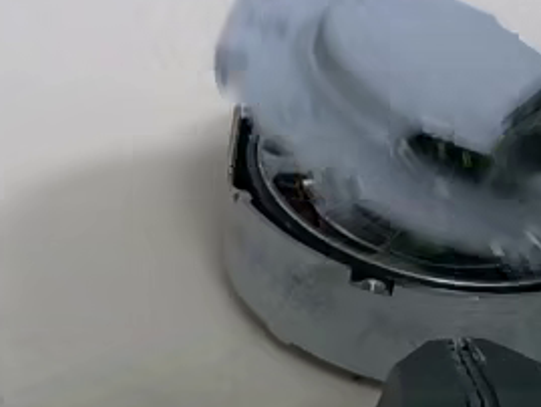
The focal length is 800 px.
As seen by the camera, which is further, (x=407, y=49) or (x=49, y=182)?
(x=49, y=182)

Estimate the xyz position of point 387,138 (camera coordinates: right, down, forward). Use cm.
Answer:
(2.1, -1.2, 14.2)

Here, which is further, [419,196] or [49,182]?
[49,182]

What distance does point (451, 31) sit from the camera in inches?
6.34

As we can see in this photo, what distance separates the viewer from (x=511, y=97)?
15.0 cm

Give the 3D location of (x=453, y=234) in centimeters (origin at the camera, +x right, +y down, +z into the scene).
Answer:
(3.1, 0.5, 13.5)

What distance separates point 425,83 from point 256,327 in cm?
6.1

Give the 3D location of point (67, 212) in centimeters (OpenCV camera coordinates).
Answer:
(-4.6, 0.3, 19.3)

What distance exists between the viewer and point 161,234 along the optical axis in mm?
189

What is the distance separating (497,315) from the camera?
138 mm

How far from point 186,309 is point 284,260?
3.6 cm

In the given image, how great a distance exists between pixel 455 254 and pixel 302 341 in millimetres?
36

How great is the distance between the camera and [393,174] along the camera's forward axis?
14.0 cm

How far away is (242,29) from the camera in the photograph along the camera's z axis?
162 mm

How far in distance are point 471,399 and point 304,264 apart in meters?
0.073

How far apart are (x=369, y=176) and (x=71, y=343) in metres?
0.069

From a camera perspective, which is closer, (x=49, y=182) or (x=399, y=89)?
(x=399, y=89)

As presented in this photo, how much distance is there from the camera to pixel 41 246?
184 millimetres

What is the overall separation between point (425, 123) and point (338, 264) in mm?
29

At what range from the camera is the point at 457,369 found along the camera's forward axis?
7.7cm

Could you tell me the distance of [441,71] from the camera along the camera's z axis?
6.02 inches
